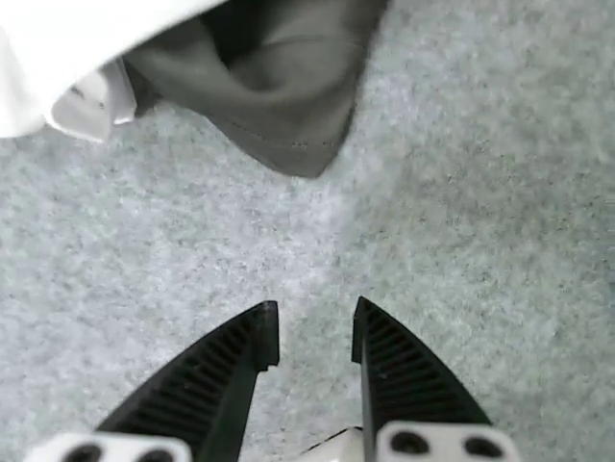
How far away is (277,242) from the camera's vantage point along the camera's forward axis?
178 mm

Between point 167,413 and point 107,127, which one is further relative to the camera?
point 107,127

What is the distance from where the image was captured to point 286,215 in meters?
0.174

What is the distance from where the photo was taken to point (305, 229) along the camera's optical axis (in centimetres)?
17.6

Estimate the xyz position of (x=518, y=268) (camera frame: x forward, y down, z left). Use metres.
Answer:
(0.181, 0.016, -0.091)

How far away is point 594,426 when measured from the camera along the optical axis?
8.37 inches

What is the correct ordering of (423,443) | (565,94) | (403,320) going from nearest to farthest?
(423,443) < (565,94) < (403,320)

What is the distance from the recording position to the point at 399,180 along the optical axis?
16.8cm

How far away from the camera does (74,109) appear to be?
0.119 m

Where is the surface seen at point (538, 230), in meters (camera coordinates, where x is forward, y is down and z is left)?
(0.175, 0.001, -0.096)

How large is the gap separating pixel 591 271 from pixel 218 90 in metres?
0.166

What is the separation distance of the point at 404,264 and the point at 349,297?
27 millimetres

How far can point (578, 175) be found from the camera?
167mm

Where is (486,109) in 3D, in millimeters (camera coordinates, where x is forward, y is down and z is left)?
(159, -43, -69)

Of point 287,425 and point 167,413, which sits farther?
point 287,425

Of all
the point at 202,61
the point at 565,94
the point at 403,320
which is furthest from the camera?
the point at 403,320

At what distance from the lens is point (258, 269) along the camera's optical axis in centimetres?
18.2

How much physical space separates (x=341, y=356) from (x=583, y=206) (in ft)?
0.379

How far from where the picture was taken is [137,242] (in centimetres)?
17.9

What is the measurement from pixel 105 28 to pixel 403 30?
98 millimetres

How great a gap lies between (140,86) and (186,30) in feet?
0.163

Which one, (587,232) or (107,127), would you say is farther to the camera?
(587,232)
